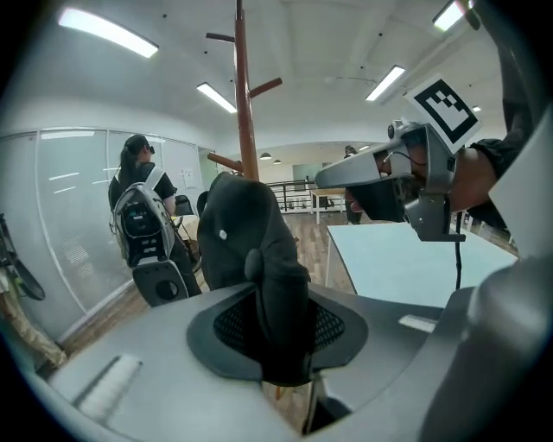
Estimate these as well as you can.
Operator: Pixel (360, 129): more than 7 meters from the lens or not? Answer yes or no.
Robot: No.
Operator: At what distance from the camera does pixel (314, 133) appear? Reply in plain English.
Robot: Approximately 3.3 meters.
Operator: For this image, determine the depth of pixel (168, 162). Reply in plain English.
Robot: 2.1 meters or so.
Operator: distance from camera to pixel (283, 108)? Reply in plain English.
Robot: About 3.1 meters.
